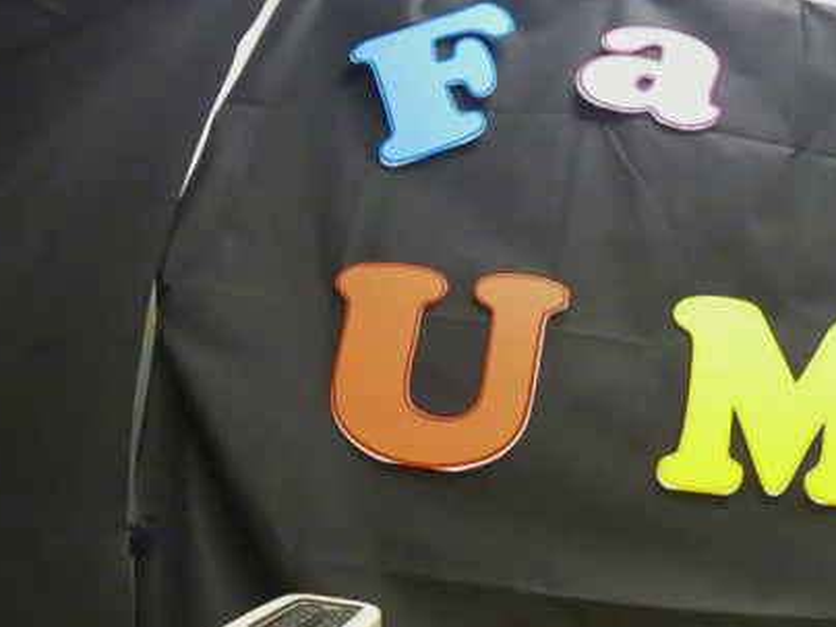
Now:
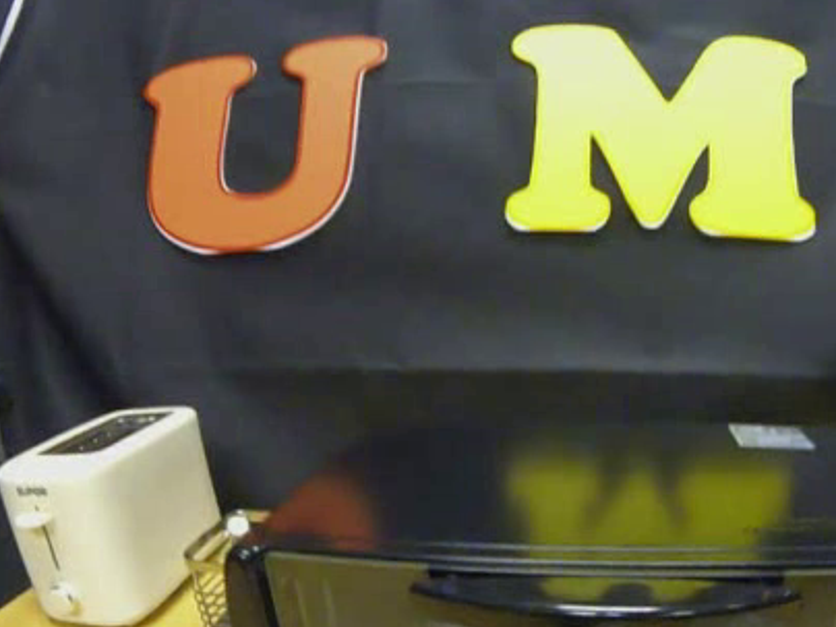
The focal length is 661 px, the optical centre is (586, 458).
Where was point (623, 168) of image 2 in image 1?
[756, 440]
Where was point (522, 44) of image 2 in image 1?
[682, 312]
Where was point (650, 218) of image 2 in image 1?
[773, 486]
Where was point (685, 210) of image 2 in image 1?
[801, 481]
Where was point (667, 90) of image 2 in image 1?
[796, 369]
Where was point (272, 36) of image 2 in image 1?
[462, 254]
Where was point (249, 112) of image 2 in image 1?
[437, 332]
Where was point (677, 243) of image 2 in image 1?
[791, 508]
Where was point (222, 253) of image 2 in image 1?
[399, 464]
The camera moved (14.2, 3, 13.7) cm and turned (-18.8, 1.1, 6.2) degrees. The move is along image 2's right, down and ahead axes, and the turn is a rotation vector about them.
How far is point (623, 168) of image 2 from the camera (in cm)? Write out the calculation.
Match in image 1: (756, 440)
Lens distortion: too large to triangulate
Estimated depth ≈ 62.4 cm
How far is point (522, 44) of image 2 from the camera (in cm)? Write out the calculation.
Match in image 1: (682, 312)
Lens distortion: too large to triangulate
Estimated depth ≈ 58.0 cm
